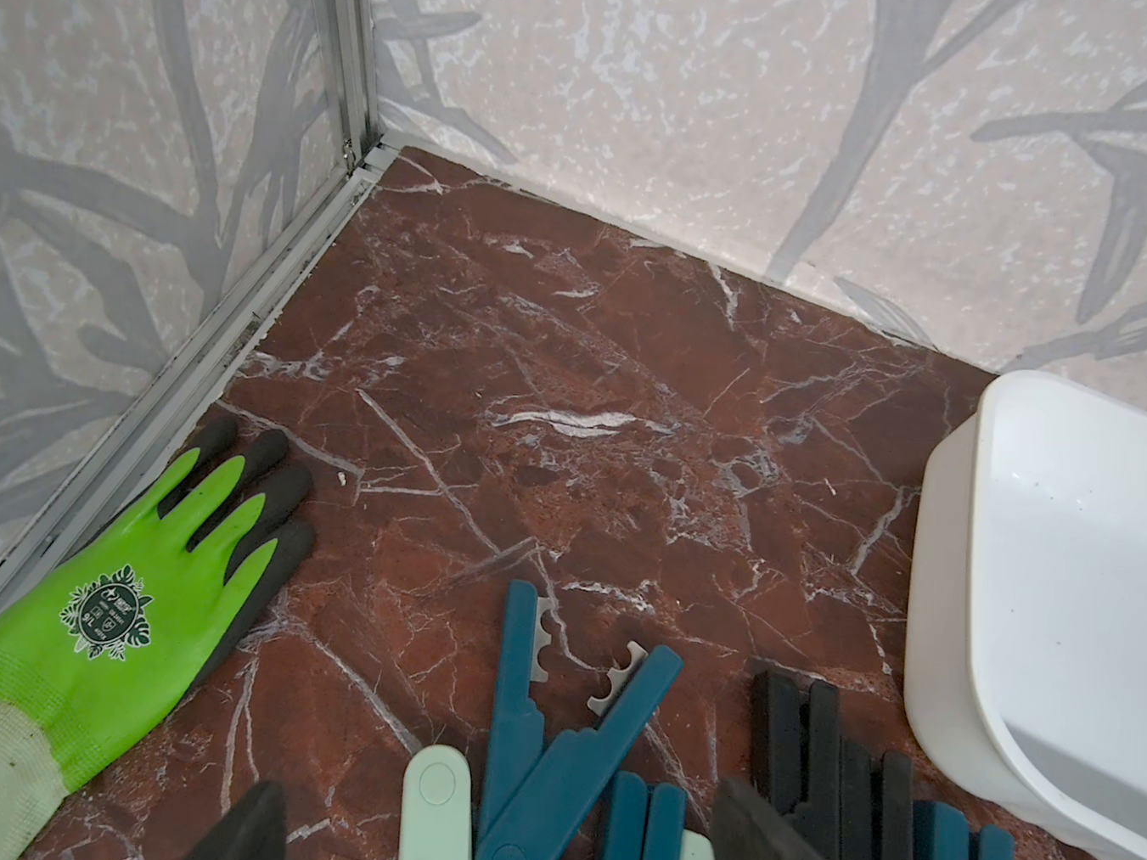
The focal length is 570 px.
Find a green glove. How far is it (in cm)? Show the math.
Pixel: (88, 659)
Opposite edges: (20, 600), (148, 730)
Apparent span = sqrt((148 - 20)^2 + (730 - 600)^2) = 182 px
Actual span: about 9.1 cm
Distance = focal length * actual span / apparent span = 570 * 9.1 / 182 = 28.5 cm
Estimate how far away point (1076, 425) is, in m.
0.37
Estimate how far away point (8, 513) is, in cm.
34.9
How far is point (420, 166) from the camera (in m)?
0.48
